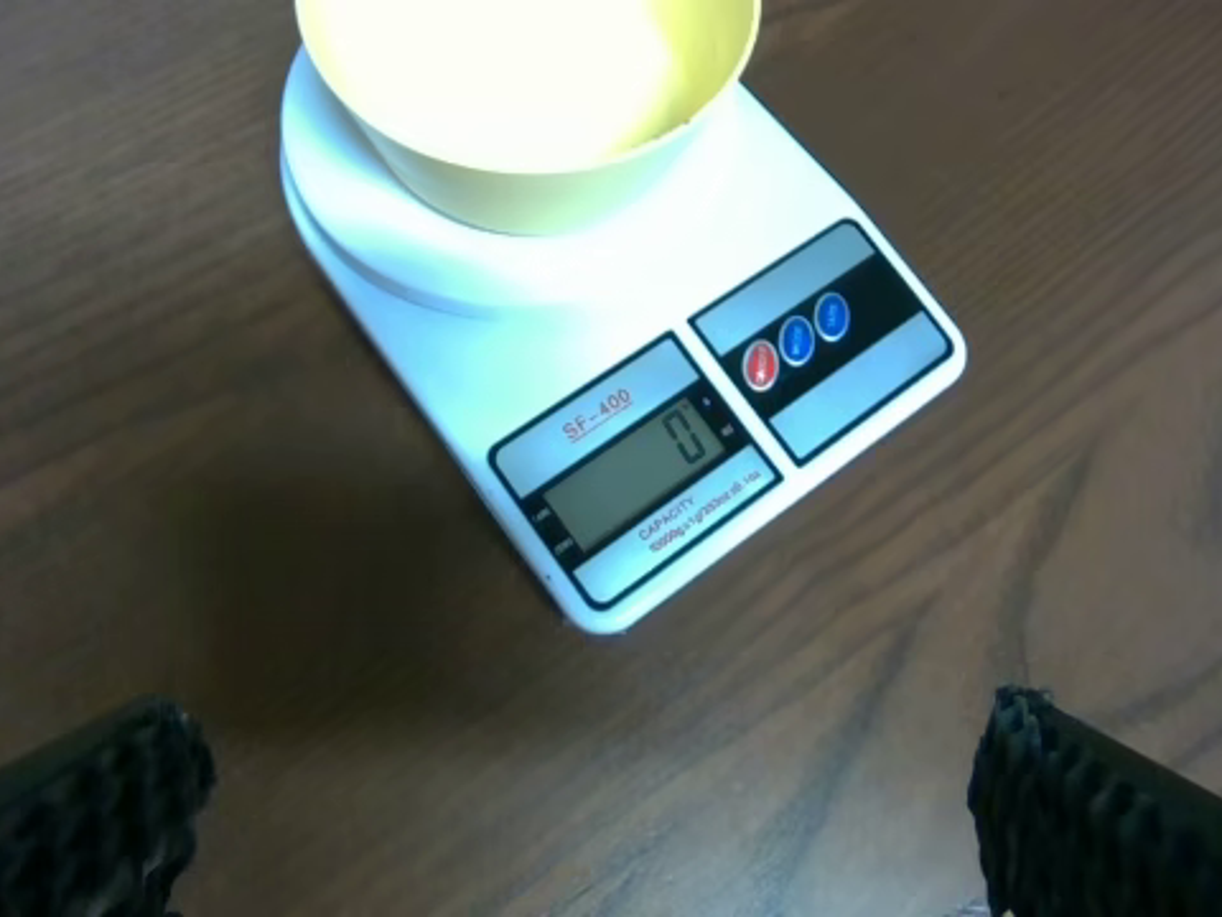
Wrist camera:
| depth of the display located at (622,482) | 9 in |
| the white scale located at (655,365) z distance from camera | 10 in |
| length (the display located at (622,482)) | 2 in |
